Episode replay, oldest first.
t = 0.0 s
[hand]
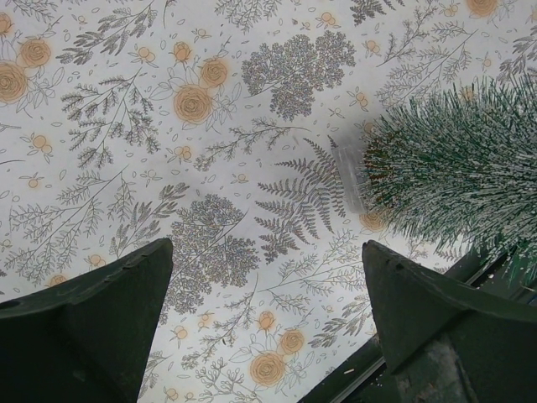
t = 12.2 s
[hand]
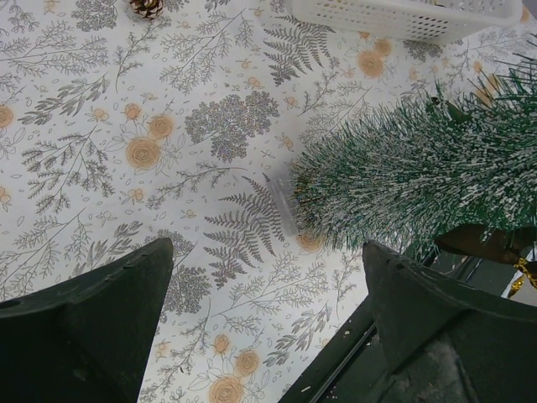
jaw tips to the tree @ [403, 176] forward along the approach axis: 71 mm
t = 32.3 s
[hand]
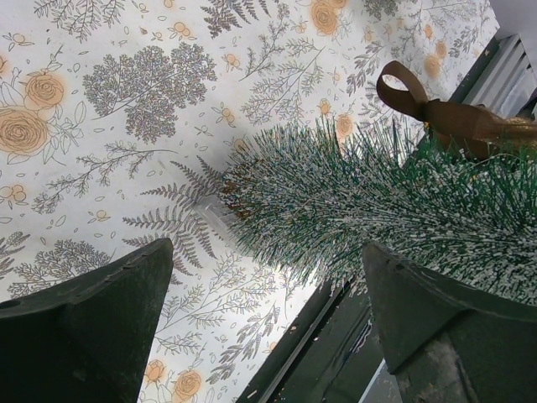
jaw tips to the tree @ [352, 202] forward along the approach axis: 44 mm
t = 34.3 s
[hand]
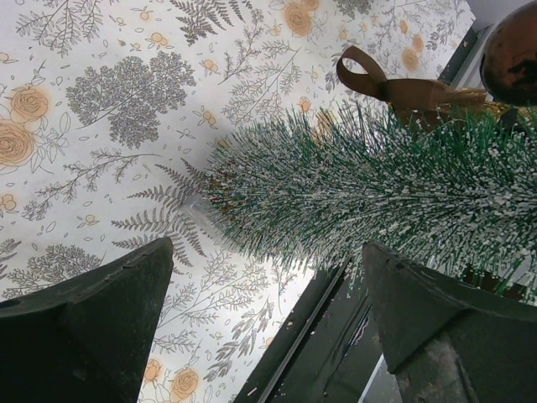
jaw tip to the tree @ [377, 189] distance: 74 mm
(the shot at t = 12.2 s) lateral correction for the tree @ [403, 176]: right
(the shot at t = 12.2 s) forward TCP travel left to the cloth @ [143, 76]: 313 mm
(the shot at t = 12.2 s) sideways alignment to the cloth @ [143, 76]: left 163 mm
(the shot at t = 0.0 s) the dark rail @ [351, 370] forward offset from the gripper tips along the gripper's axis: 20 mm
